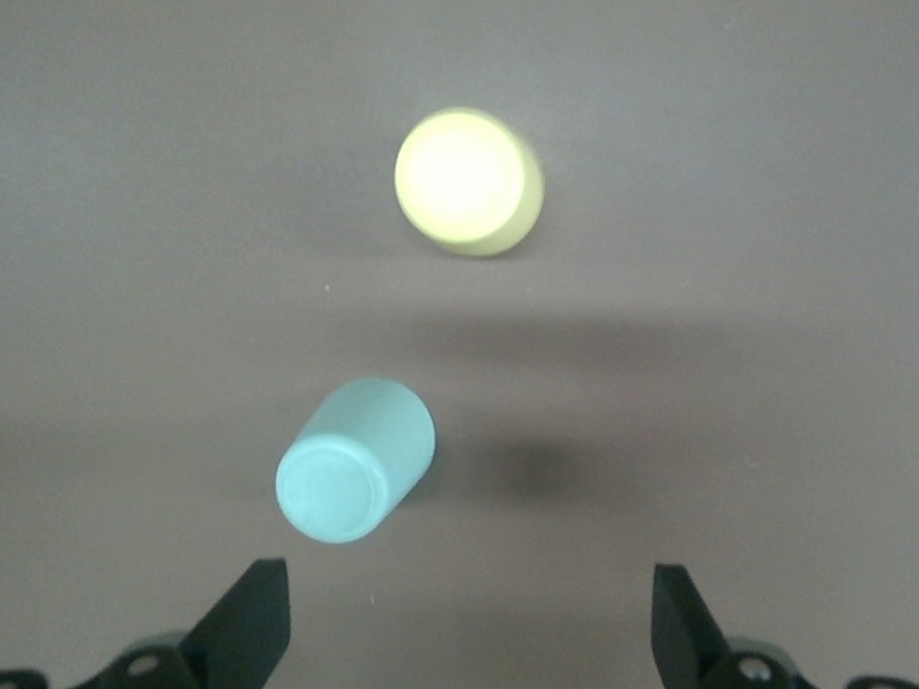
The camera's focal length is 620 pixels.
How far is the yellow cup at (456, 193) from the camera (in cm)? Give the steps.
Physical span ≈ 6.0 cm
Endpoints: (419, 231), (517, 134)
Span in pixels = √((517 − 419)² + (231 − 134)²) = 138 px
Distance = focal length × physical span / span in pixels = 620 × 6.0 / 138 = 27.0 cm
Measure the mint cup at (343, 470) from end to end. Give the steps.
Physical span ≈ 10.1 cm
Endpoints: (291, 523), (418, 396)
Span in pixels = √((418 − 291)² + (523 − 396)²) = 180 px
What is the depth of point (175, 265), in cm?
36.4
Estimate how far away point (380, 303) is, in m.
0.364
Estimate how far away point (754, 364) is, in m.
0.361
